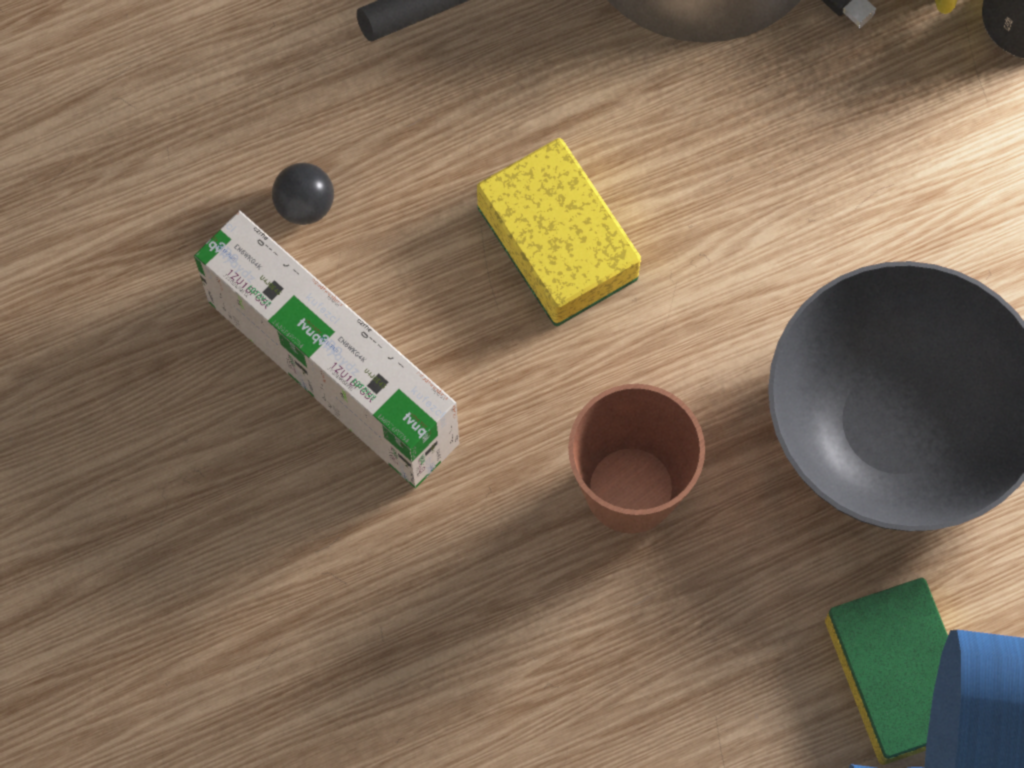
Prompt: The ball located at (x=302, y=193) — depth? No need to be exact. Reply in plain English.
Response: The camera's distance to the ball located at (x=302, y=193) comes out to 1.7 metres.

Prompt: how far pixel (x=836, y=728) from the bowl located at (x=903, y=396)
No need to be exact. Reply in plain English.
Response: Measured point to point, pixel (x=836, y=728) and the bowl located at (x=903, y=396) are 0.2 metres apart.

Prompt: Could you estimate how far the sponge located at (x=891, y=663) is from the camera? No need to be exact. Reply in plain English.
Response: The photo places the sponge located at (x=891, y=663) at a depth of 1.6 metres.

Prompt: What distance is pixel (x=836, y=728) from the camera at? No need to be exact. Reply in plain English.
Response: Seen from the camera, pixel (x=836, y=728) lies at a depth of 1.6 metres.

